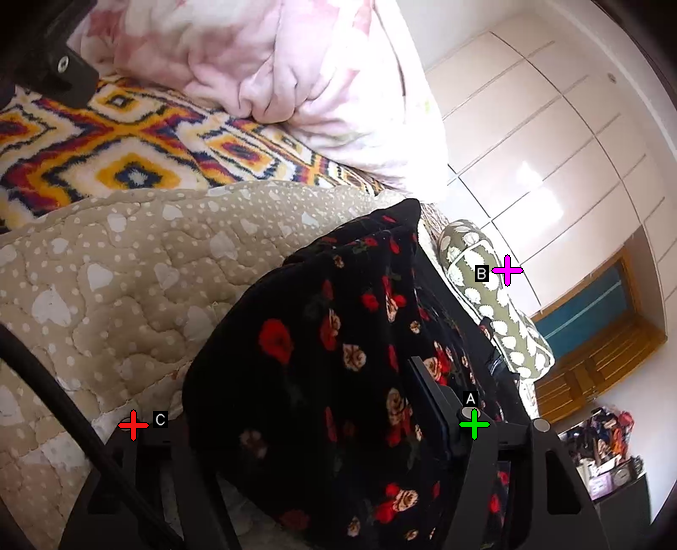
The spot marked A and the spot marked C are 10 centimetres apart.
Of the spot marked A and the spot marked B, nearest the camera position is the spot marked A.
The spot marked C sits 5 centimetres from the camera.
